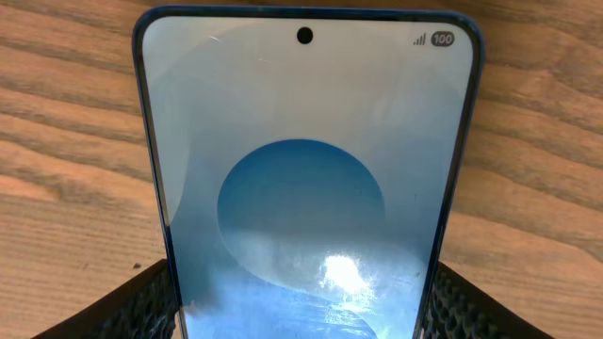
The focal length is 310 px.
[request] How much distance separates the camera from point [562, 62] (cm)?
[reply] Around 8.9 centimeters.
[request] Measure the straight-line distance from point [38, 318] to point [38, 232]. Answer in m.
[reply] Around 0.044 meters.
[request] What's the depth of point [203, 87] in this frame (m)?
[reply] Around 0.068 meters.
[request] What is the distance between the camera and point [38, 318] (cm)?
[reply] Around 12.6 centimeters.
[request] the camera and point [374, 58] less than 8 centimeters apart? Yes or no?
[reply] Yes.
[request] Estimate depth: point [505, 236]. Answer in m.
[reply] Around 0.110 meters.
